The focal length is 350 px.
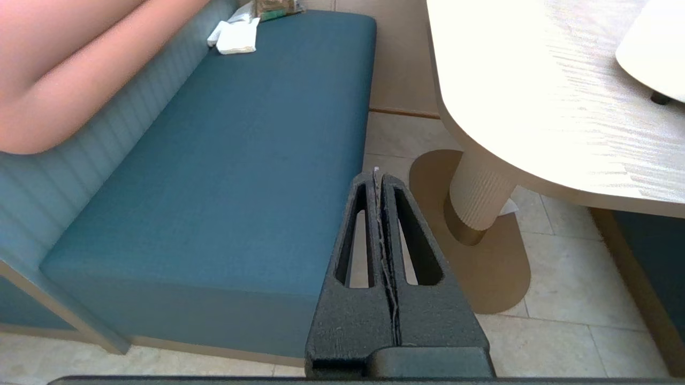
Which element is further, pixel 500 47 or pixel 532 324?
pixel 532 324

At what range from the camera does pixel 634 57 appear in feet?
1.583

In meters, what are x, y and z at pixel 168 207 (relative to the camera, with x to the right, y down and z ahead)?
(-0.298, 0.015, 0.589)

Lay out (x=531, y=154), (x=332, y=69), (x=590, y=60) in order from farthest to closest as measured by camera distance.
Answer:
(x=332, y=69) > (x=590, y=60) > (x=531, y=154)

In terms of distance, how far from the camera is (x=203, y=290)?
0.513 metres

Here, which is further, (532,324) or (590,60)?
(532,324)

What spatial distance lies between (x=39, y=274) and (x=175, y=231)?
21.3cm

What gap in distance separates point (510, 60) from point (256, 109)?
1.697ft

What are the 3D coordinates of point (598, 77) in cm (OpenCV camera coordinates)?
(36.6, -17.5, 49.7)

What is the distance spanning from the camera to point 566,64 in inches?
20.47

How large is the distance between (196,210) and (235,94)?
354mm

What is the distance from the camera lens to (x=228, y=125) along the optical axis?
0.740 metres

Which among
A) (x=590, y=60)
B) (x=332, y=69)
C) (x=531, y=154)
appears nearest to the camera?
(x=531, y=154)

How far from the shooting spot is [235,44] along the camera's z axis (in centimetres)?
97.7

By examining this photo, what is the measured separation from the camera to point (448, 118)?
0.417 m

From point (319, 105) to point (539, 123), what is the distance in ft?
1.625

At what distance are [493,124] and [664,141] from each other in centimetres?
20.0

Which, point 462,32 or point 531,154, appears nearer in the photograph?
point 531,154

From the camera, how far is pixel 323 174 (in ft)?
2.113

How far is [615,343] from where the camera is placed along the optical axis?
35.42 inches

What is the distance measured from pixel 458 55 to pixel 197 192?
48.5 centimetres

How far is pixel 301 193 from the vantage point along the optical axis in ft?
2.011

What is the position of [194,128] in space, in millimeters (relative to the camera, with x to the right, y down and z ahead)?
(-318, -149, 735)
